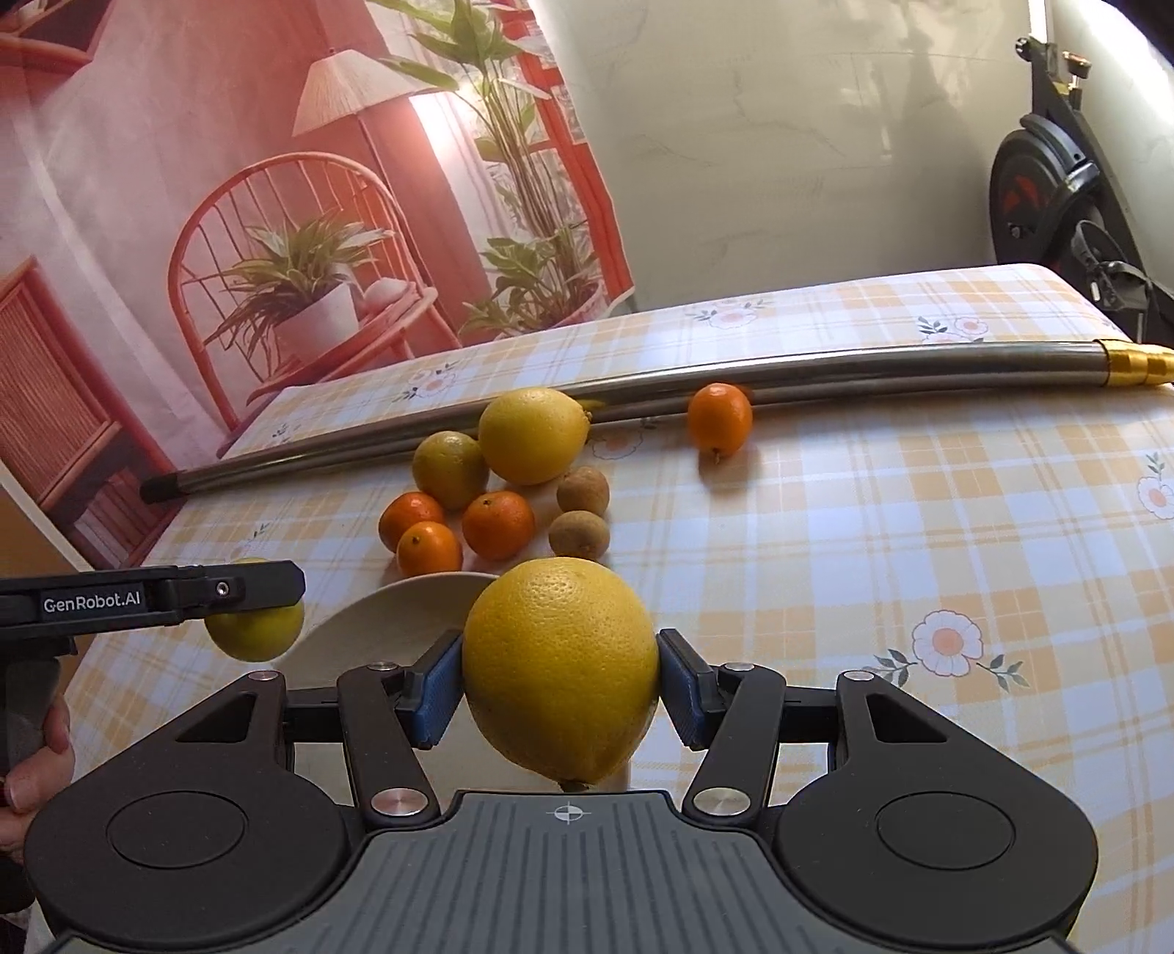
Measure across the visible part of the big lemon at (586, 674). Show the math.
Real size ≈ 4.3 cm
Edge pixels: (462, 669), (658, 677)
Size in the image = sqrt((658 - 462)^2 + (677 - 669)^2) = 196 px
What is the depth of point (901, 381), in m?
0.265
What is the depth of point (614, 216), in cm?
112.3
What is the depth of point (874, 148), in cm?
93.6
